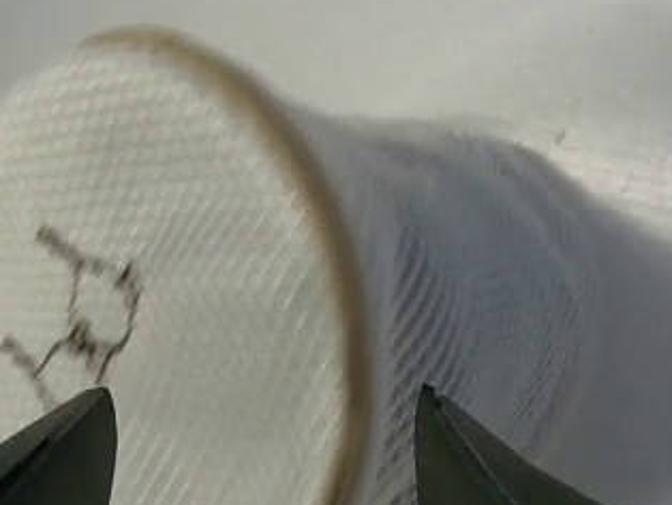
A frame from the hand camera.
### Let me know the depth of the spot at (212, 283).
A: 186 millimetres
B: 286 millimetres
A: 186 millimetres

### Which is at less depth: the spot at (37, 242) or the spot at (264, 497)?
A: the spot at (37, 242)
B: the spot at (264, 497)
B: the spot at (264, 497)

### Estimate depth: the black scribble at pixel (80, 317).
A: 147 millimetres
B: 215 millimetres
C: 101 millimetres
B: 215 millimetres

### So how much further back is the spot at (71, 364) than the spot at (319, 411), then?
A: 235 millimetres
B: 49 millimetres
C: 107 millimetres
B: 49 millimetres

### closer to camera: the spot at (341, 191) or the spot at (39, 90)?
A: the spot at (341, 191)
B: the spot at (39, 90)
A: the spot at (341, 191)

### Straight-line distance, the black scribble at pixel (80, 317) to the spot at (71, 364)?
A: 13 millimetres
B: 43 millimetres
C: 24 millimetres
A: 13 millimetres

